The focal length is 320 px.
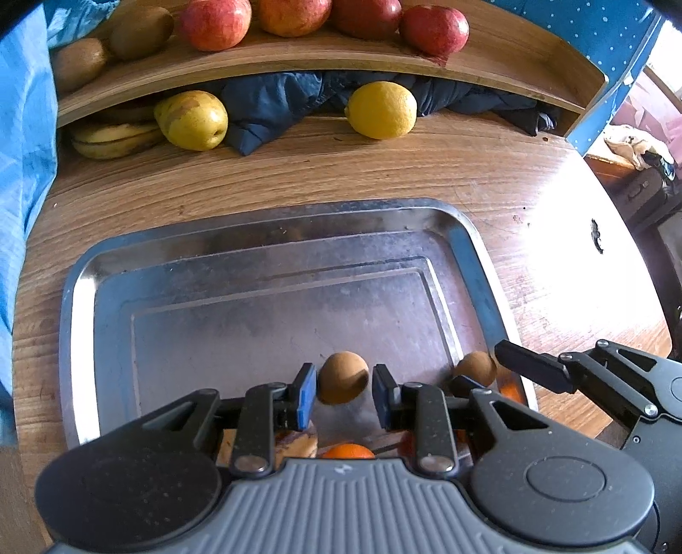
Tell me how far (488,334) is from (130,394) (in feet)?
0.778

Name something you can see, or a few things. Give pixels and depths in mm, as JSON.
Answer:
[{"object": "counter", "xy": [554, 222], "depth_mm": 271}, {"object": "brown kiwi", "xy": [343, 377], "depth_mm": 146}, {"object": "metal tray", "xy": [77, 298], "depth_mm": 153}]

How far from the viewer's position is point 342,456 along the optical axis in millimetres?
142

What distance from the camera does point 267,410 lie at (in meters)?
0.083

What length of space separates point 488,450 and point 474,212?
22.8 cm

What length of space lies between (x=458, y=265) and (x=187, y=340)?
0.193 m

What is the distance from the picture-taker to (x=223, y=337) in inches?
6.93

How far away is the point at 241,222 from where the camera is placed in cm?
19.1

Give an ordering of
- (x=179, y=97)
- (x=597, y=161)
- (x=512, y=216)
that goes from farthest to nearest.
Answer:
(x=597, y=161) > (x=512, y=216) > (x=179, y=97)

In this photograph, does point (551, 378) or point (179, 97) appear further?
point (179, 97)

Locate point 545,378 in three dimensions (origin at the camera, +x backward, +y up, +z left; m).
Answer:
(-0.144, -0.046, -0.111)

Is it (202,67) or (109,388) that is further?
(202,67)

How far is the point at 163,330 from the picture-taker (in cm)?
17.0

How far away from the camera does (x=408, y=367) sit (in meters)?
0.189

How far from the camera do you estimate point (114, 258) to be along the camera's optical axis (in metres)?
0.171

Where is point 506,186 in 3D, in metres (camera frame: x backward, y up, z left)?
(-0.275, 0.110, -0.163)

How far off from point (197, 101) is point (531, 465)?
10.76 inches

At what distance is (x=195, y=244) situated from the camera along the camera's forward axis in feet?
0.613
